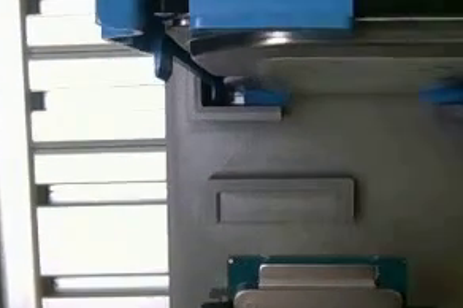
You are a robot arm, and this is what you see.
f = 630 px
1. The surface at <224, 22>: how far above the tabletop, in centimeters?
It's 15.8 centimeters up.
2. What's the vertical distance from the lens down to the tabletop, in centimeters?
The camera is at 25.6 centimeters.
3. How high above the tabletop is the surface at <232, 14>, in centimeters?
It's 15.8 centimeters up.
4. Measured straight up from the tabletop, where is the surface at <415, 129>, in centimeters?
It's 0.0 centimeters up.
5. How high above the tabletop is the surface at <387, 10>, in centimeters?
Its height is 15.1 centimeters.
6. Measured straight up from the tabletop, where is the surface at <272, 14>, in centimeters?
It's 15.8 centimeters up.
